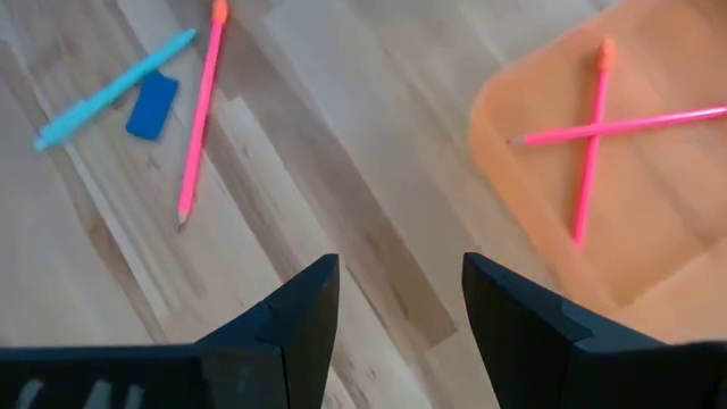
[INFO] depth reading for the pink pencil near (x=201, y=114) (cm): 27.2
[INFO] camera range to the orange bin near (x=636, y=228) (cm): 26.5
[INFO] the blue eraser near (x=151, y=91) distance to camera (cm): 27.5
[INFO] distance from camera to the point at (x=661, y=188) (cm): 26.9
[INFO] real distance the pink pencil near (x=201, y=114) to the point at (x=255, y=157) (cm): 5.2
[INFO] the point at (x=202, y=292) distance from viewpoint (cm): 26.0
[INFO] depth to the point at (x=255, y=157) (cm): 27.3
